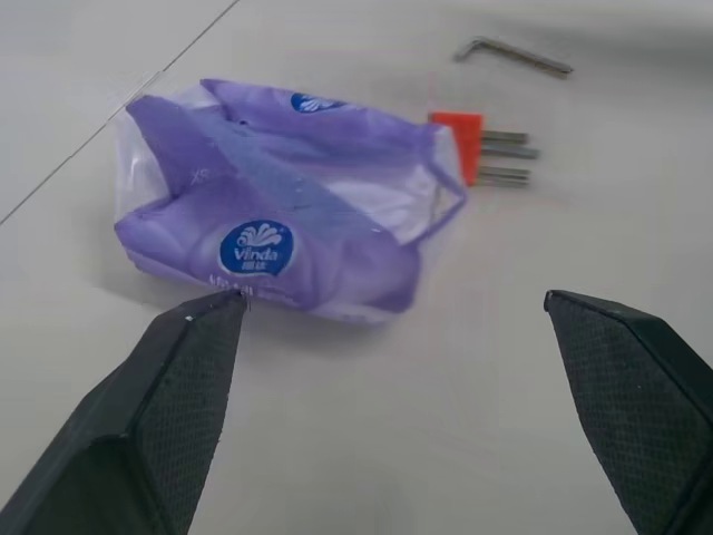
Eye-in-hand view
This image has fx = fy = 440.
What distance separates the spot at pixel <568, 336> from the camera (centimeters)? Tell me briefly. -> The range from the camera to the spot at pixel <568, 336> is 9.4 centimeters.
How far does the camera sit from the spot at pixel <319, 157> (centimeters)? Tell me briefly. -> Relative to the camera, the spot at pixel <319, 157> sits at a depth of 18.8 centimeters.
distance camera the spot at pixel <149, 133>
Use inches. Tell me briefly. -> The range from the camera to the spot at pixel <149, 133> is 7.1 inches.
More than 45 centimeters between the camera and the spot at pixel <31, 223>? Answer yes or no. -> No.
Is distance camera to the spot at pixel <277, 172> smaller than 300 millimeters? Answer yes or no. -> Yes.
